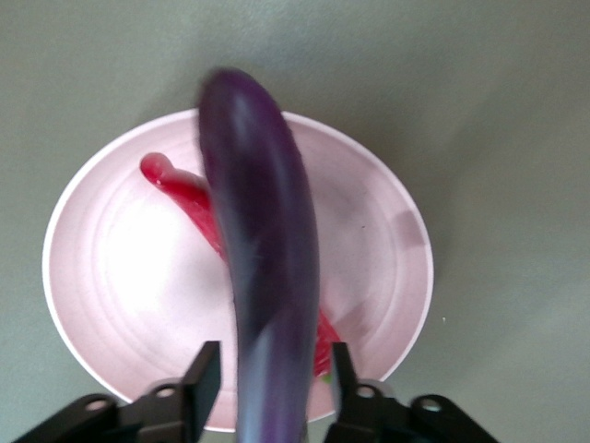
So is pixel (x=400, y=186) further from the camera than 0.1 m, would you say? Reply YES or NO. YES.
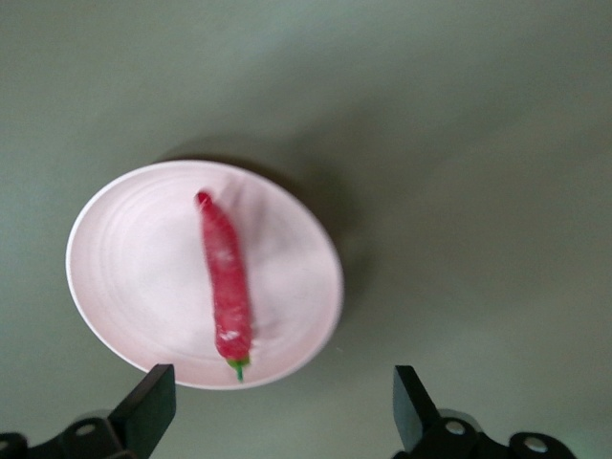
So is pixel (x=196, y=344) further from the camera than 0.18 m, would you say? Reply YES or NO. YES.
